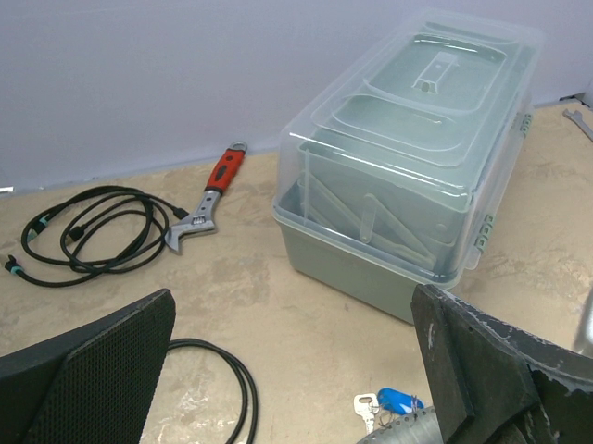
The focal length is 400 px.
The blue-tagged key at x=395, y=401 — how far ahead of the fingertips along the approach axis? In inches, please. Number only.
2.1
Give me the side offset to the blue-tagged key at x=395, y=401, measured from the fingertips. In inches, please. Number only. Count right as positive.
3.3
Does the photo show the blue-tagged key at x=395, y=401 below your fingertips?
yes
